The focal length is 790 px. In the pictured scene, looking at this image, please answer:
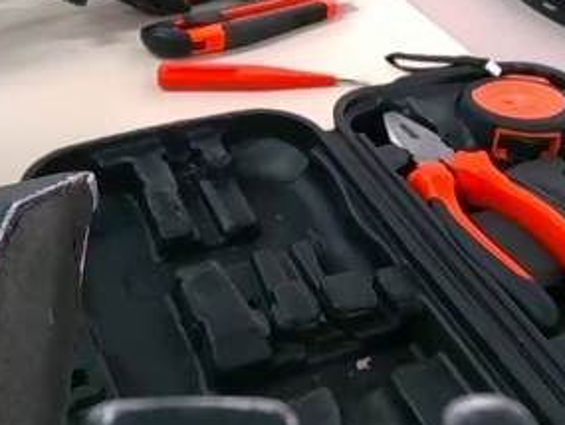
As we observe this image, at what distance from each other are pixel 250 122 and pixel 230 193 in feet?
0.159

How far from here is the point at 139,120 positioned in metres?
0.426

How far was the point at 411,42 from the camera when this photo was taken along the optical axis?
1.669 feet

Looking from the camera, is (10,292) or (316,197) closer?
(10,292)

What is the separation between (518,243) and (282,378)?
0.372ft

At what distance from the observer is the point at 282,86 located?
1.496 feet

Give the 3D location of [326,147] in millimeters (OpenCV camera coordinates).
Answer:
(20, -30, 356)

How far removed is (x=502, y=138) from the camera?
366 millimetres

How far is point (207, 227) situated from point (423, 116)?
0.128 m

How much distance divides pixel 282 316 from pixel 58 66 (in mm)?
265

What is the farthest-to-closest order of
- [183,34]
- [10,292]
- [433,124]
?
[183,34] > [433,124] > [10,292]

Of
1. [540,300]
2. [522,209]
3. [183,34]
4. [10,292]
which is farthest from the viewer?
[183,34]

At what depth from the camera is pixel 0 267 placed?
0.070 m

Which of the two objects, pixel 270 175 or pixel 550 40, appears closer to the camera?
pixel 270 175

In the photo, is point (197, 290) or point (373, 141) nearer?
point (197, 290)

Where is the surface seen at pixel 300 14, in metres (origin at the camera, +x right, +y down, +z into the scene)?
(0.012, -0.133, 0.520)

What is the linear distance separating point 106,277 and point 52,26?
10.30 inches

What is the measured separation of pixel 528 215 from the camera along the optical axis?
0.320 metres

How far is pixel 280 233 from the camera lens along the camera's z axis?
328 mm

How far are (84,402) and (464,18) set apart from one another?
409 millimetres

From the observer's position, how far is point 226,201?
339 millimetres

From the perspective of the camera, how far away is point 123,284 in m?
0.309

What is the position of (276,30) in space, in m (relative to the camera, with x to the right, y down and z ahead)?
(-0.004, -0.120, 0.510)
